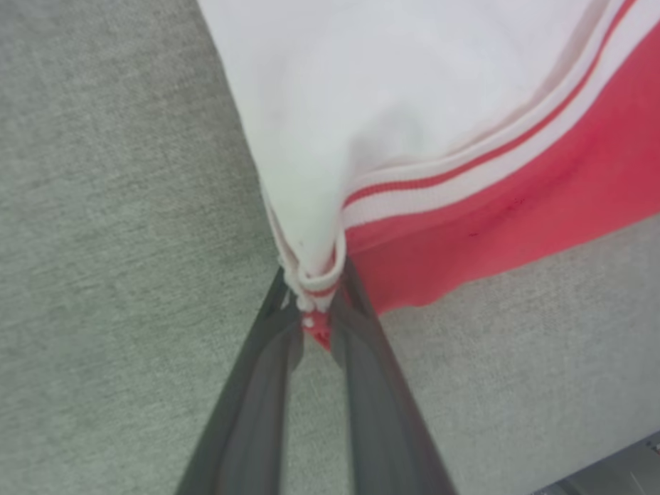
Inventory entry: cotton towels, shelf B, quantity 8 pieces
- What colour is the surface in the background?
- The surface is grey.
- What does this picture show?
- A dark gripper is at the corner of a piece of folded fabric lying on a grey surface.
- Depth reading at the garment at pixel <482, 100> in mm? No need to be exact.
- Measured from the camera, the garment at pixel <482, 100> is 95 mm away.
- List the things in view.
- Folded cloth, gripper fingers, grey surface
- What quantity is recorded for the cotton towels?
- 8 pieces
